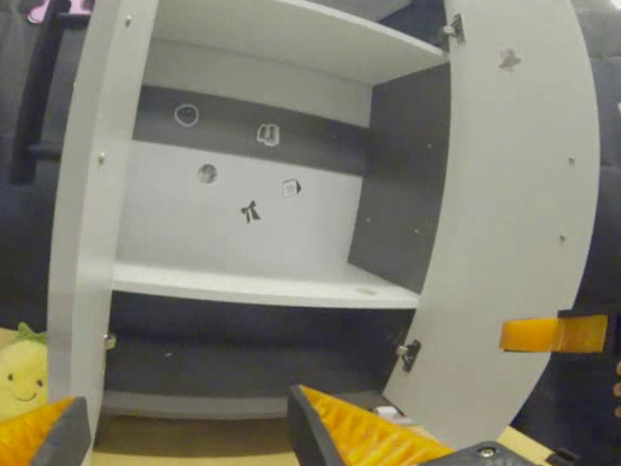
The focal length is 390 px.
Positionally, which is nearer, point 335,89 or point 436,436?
point 436,436

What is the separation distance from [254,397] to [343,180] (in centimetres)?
45.7

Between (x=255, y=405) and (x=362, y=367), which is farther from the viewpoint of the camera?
(x=362, y=367)

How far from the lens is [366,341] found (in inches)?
26.29

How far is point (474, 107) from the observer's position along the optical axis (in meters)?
0.497

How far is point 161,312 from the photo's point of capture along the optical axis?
2.065 feet

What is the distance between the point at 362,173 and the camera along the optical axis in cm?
73.8

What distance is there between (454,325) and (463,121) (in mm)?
320

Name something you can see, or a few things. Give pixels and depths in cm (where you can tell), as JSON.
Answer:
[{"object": "yellow plush toy", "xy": [11, 379], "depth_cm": 34.6}, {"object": "grey shoe cabinet", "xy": [261, 285]}]

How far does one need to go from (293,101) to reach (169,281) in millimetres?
434

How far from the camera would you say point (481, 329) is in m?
0.453

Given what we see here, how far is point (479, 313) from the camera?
46.2 centimetres

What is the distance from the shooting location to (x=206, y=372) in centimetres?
54.1

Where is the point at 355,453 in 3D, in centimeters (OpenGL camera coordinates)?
(2.0, -7.7, -10.3)

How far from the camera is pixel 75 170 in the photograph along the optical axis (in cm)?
16.4

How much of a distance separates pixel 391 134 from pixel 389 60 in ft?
0.496

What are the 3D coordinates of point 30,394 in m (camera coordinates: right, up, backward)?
(-0.325, -0.244, -0.347)

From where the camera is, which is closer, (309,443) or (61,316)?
(309,443)
